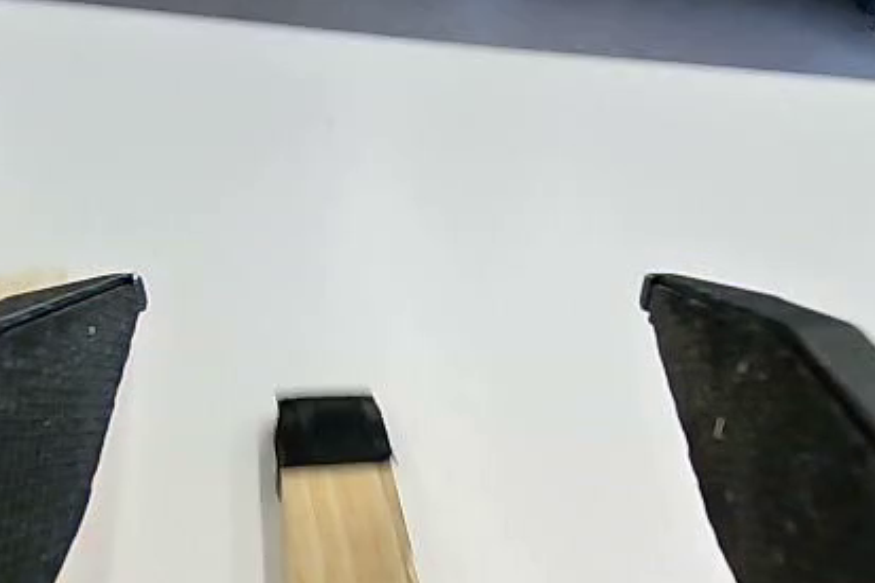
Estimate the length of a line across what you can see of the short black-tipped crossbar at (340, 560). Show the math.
True size ~ 2.6 cm
Edge pixels: (283, 565), (412, 555)
Size in the image = sqrt((412 - 283)**2 + (565 - 555)**2) = 129 px
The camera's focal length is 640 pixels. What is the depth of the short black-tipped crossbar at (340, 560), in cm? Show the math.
Depth = focal length * true size / size in the image = 640 * 2.6 / 129 = 12.9 cm
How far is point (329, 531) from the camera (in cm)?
13.3
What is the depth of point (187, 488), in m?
0.15
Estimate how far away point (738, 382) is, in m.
0.07
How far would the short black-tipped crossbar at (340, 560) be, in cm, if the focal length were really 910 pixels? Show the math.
Depth = focal length * true size / size in the image = 910 * 2.6 / 129 = 18.3 cm
